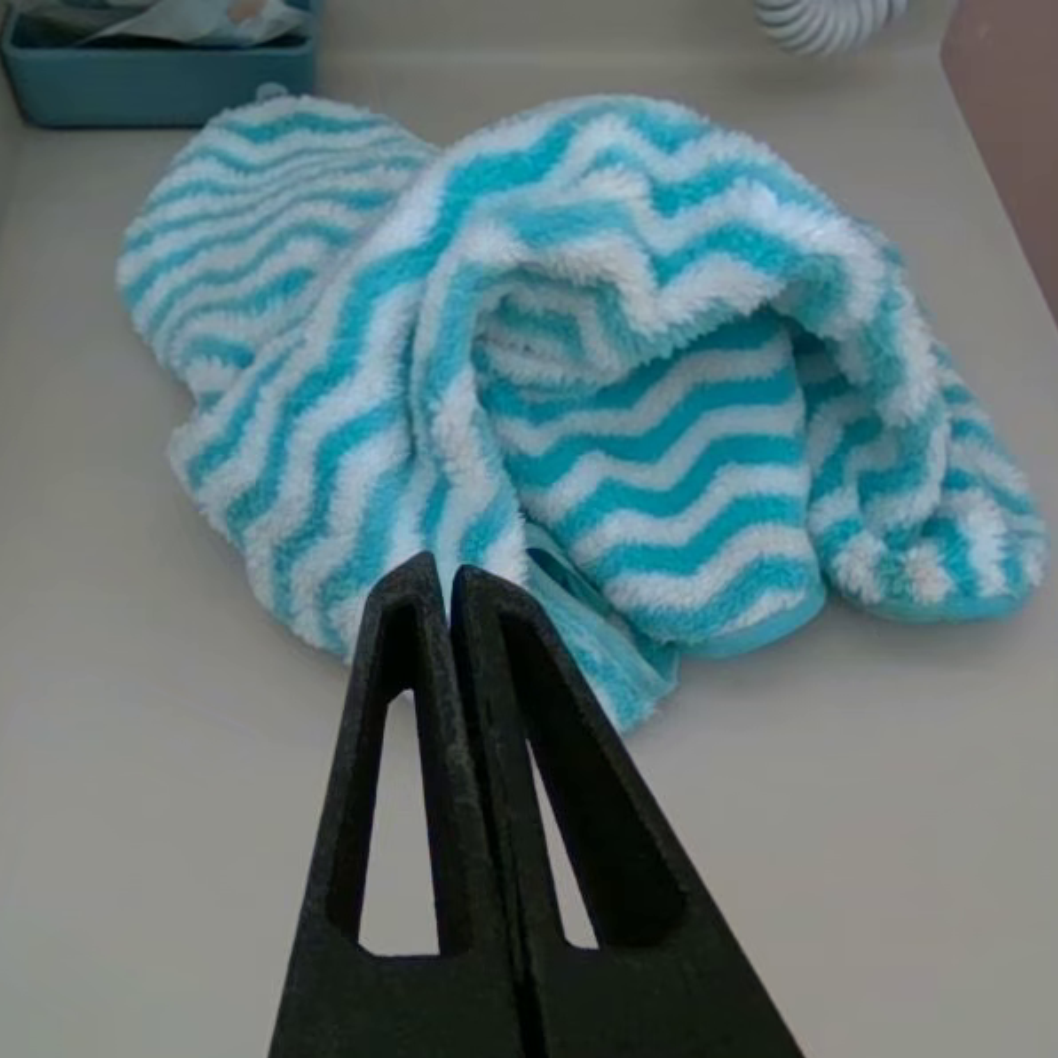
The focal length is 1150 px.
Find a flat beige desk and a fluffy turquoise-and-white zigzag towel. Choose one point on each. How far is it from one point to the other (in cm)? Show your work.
Flat beige desk: pixel (87, 851), depth ≈ 28.9 cm
Fluffy turquoise-and-white zigzag towel: pixel (549, 375), depth ≈ 28.2 cm
Gap in the image plane ≈ 16.5 cm
Depth gap = 28.9 - 28.2 = 0.7 cm
Straight-line distance = √(gap in the image plane² + depth gap²) = √(16.5² + 0.7²) = 16.5 cm
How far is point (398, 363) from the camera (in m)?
0.26
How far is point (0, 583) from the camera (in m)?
0.33
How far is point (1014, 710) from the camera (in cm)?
30.5
